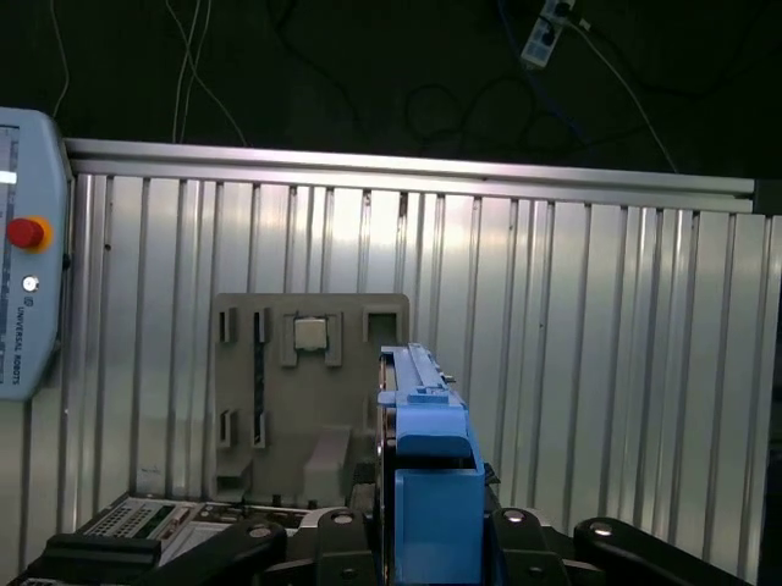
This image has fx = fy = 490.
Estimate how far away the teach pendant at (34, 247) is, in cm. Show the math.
True size ≈ 28.5 cm
Edges: (34, 111), (34, 392)
Apparent size = 392 − 111 = 281 px
Depth = focal length × true size ÷ apparent size = 490 × 28.5 ÷ 281 = 49.7 cm
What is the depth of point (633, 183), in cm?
52.2
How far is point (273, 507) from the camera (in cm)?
52.3
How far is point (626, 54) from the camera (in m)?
1.346
